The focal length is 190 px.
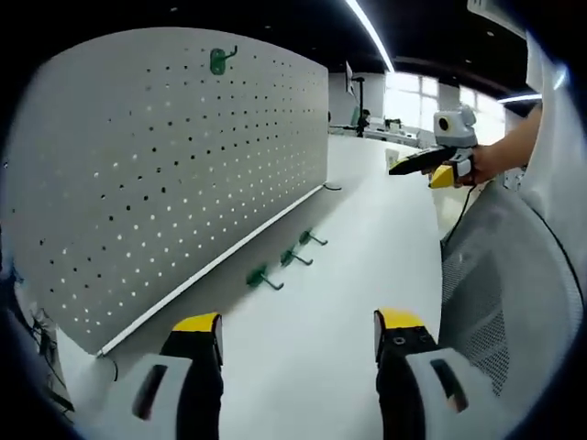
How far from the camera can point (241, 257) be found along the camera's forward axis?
1.061 feet

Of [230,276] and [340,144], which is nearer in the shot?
[230,276]

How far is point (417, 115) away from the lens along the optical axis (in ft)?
13.287

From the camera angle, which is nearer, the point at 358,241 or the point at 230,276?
the point at 230,276

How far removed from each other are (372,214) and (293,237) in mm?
209

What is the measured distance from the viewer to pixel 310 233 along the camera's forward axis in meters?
0.375

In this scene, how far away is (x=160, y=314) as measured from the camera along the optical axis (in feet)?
0.686

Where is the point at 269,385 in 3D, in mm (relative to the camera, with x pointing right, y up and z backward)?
(-28, -167, -148)

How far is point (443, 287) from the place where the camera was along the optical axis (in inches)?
9.85

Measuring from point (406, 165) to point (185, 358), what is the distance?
0.370 meters

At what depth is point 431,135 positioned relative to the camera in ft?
13.455

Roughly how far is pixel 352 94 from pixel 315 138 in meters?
1.935

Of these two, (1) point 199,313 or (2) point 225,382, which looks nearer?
(2) point 225,382

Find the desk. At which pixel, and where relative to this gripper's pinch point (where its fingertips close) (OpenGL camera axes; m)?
(303, 348), offset (0.010, -0.090, -0.063)

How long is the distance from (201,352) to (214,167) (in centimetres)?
24.7

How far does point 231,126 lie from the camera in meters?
0.254

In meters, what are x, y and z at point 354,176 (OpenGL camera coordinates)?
(0.215, 0.178, -0.685)

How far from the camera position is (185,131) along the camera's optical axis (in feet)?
0.639

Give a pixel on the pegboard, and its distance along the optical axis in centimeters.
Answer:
(165,174), 19.2 centimeters
